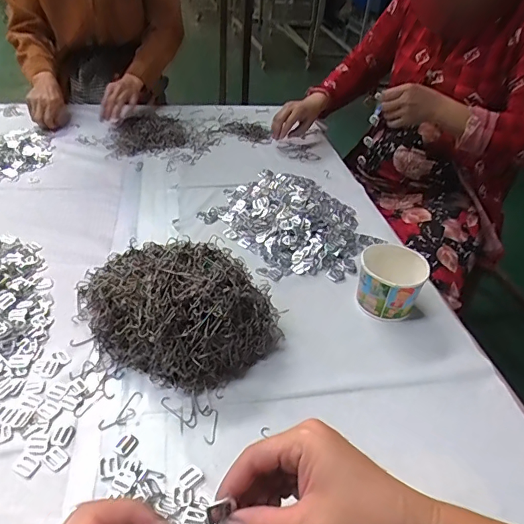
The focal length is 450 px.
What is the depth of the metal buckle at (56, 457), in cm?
44.9
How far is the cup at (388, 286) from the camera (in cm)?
63.9
